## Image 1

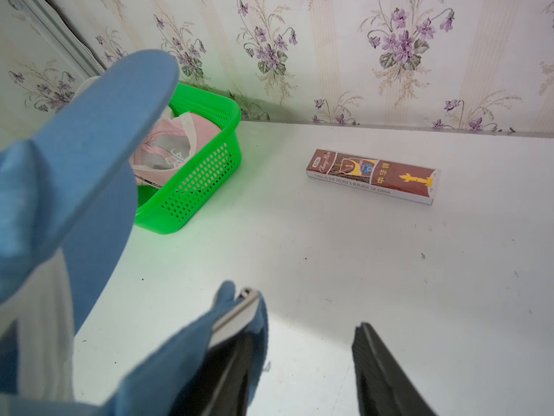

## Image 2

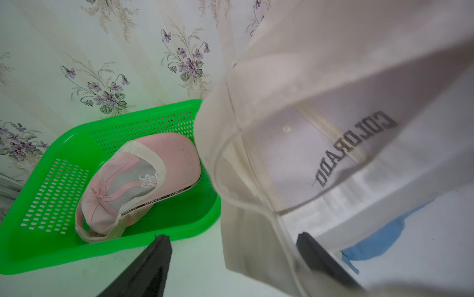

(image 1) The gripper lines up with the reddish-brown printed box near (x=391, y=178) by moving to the right.
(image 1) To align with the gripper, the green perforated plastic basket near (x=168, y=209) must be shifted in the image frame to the right.
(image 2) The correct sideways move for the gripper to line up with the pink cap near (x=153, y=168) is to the left.
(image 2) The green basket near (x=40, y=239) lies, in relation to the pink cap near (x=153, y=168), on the left side of it in the image.
